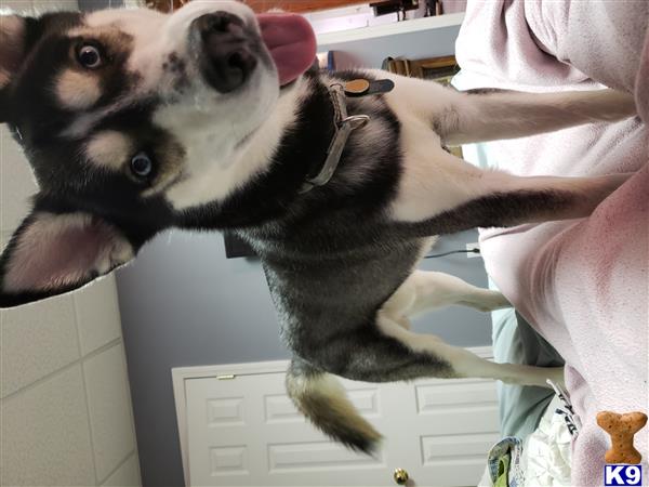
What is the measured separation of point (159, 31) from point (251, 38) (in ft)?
0.62

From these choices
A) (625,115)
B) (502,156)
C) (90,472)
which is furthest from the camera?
(90,472)

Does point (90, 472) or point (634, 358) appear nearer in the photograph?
point (634, 358)

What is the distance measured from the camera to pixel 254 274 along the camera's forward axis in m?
3.48

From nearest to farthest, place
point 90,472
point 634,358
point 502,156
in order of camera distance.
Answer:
point 634,358 < point 502,156 < point 90,472

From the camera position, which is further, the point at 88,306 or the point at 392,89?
the point at 88,306

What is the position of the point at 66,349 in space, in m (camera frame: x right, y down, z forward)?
(-1.42, 0.58, 3.17)

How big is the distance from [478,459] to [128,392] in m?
2.24

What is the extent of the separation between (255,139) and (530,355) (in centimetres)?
111

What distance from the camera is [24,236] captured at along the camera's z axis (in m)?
0.88

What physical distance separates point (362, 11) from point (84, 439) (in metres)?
3.29

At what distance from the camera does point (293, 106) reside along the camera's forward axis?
107 centimetres

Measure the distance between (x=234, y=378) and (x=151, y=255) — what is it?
36.0 inches

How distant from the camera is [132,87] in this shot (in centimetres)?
86

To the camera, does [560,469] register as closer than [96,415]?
Yes

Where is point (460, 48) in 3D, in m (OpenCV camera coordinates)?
(0.38, -0.54, 1.60)

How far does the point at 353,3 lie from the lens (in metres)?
3.49

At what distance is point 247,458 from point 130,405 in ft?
2.84

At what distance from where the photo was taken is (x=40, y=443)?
2.85 meters

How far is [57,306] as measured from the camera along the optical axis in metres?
3.12

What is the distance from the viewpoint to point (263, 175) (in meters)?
1.05

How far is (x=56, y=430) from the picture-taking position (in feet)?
9.78

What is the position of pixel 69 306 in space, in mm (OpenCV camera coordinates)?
(-1433, 356, 3229)
